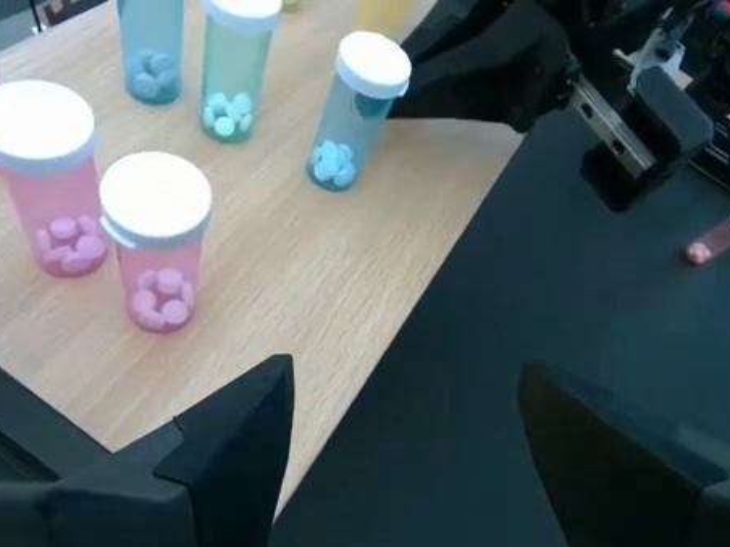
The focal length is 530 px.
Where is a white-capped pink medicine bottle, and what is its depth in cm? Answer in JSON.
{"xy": [34, 118], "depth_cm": 13.1}
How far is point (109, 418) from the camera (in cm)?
15.0
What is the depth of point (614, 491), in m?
0.072
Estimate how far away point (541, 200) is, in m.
0.491
